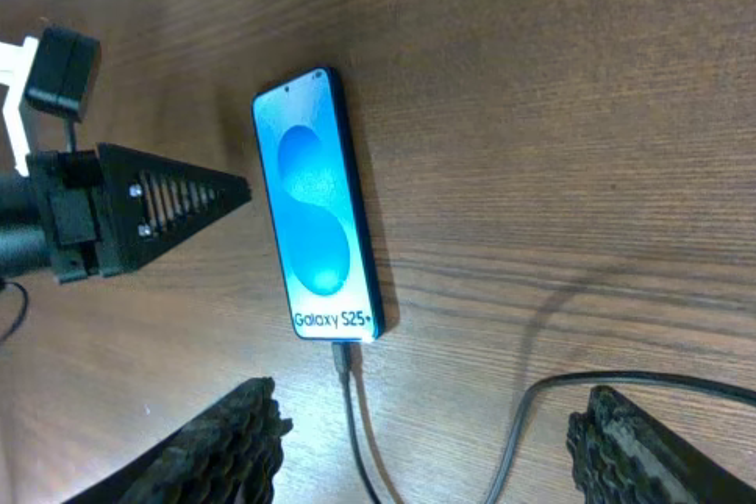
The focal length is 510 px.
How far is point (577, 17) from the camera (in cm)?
21.6
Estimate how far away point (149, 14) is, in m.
0.402
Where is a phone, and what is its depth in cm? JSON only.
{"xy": [300, 114], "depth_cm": 30.1}
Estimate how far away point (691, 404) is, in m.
0.207
